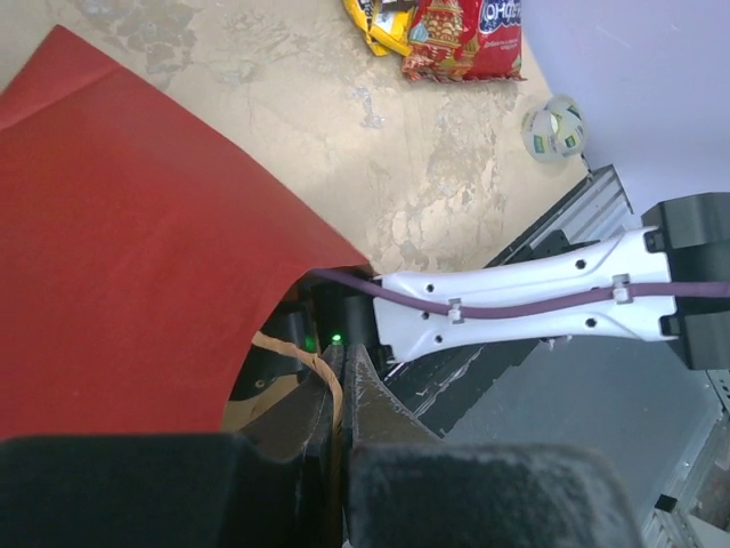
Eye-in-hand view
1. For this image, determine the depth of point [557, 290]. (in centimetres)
26.2
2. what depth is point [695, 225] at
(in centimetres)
22.8
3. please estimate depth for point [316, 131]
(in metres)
0.521
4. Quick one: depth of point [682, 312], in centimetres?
23.8
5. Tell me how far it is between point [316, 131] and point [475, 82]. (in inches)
11.1
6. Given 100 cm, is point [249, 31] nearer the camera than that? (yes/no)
yes
